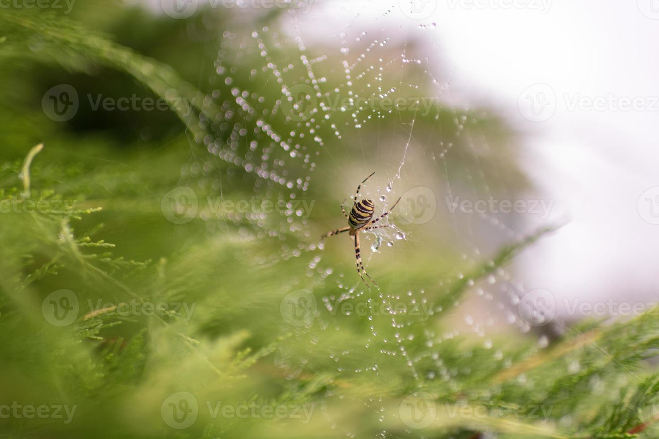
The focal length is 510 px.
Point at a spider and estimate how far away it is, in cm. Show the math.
Pixel: (360, 225)
Opposite edges: (362, 280), (369, 175)
Apparent span = √((369 - 362)² + (280 - 175)²) = 105 px
Actual span ≈ 4.0 cm
Distance = focal length × actual span / apparent span = 510 × 4.0 / 105 = 19.4 cm
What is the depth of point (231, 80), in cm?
15.5
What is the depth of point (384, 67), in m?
0.162
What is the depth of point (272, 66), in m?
0.157
